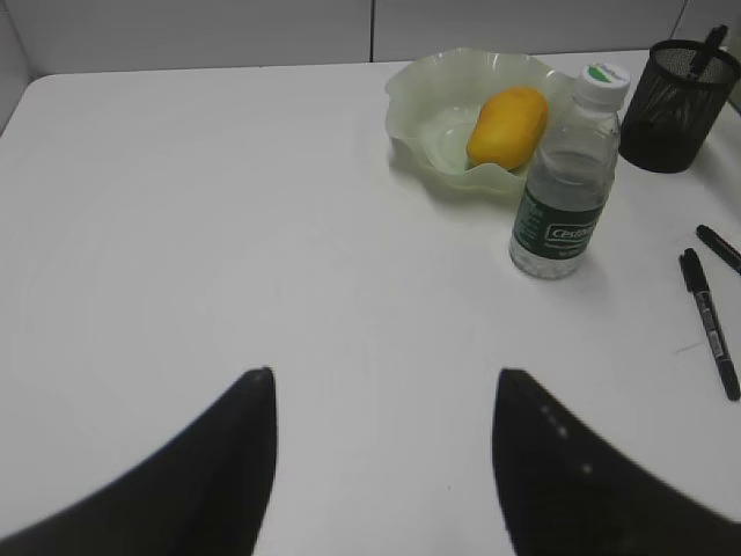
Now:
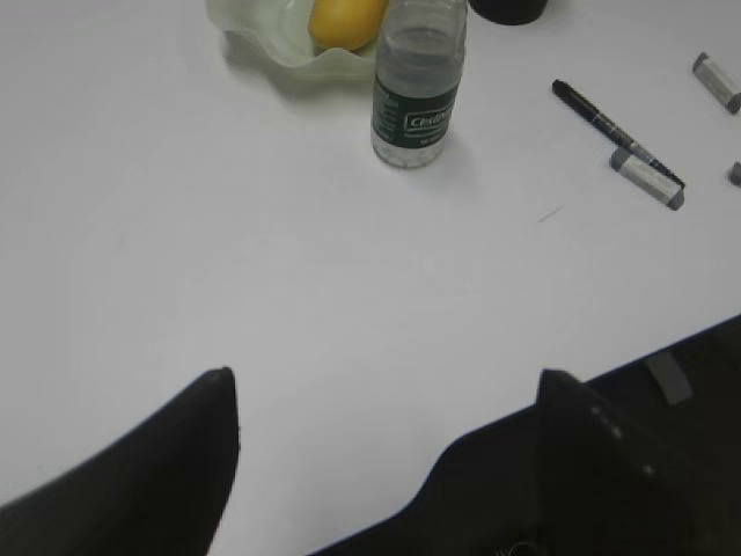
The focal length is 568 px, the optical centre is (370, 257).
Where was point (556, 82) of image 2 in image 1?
[701, 227]
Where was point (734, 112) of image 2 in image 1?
out of view
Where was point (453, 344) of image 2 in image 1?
hidden
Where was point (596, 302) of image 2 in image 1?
[731, 446]
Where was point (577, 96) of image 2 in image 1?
[724, 244]
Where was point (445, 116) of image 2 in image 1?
[586, 233]
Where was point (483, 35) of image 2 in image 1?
[628, 176]
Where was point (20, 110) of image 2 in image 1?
[218, 179]
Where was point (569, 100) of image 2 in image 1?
[714, 246]
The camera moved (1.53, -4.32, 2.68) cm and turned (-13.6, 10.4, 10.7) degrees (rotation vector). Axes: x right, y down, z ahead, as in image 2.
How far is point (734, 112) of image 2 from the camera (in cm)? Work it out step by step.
Same point in image 1: out of view, so can't triangulate
Estimated depth ≈ 50.1 cm
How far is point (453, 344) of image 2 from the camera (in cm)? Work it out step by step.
Same point in image 1: hidden, so can't triangulate
Estimated depth ≈ 37.9 cm
